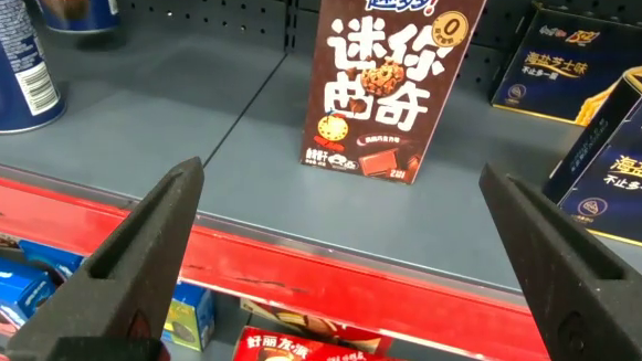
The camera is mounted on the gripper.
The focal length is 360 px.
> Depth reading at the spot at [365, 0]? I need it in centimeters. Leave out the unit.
20.3
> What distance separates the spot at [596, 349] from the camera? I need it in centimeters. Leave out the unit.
7.1
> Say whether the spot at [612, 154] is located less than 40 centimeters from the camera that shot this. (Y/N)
Y
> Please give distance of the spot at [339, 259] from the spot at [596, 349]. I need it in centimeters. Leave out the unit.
16.2
